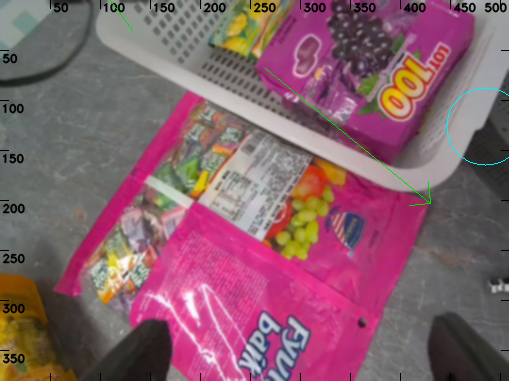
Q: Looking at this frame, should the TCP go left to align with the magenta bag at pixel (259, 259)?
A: yes
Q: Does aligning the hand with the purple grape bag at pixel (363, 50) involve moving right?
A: yes
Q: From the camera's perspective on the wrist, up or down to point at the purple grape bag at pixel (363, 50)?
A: Head up to aim at the purple grape bag at pixel (363, 50).
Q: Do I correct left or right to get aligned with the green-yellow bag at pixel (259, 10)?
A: Going by the photo, left.
